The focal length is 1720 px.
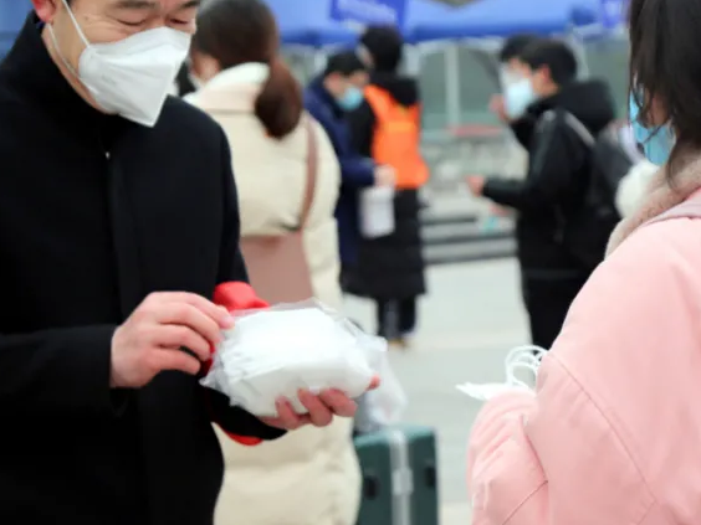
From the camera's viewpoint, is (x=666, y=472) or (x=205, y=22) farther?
(x=205, y=22)

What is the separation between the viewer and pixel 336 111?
12129 millimetres

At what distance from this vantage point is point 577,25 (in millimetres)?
19331

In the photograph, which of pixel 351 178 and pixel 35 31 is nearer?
pixel 35 31

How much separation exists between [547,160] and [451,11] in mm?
15469

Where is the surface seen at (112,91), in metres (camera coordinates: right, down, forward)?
(-0.34, -0.25, 2.50)

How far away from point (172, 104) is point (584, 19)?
55.3 ft

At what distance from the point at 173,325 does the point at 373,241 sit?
10.1 m

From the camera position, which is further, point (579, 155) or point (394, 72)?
point (394, 72)

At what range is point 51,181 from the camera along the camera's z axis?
248 cm

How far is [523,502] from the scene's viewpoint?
207 cm

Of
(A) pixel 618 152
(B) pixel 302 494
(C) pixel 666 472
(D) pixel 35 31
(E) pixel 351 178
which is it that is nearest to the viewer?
(C) pixel 666 472

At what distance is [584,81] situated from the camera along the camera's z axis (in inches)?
312

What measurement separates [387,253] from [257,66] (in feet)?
24.2

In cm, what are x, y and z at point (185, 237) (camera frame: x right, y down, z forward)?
(-25, -4, 263)

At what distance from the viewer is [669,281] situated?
1998 mm

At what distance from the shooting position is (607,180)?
7.71m

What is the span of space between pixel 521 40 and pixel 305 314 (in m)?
7.26

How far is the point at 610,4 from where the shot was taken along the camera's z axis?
56.6 feet

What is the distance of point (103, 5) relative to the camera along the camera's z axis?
2496mm

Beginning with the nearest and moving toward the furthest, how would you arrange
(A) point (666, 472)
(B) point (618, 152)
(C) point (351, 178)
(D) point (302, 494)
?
(A) point (666, 472)
(D) point (302, 494)
(B) point (618, 152)
(C) point (351, 178)

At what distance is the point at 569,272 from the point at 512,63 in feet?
5.51

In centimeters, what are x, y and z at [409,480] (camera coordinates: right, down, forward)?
(19, 69, 545)
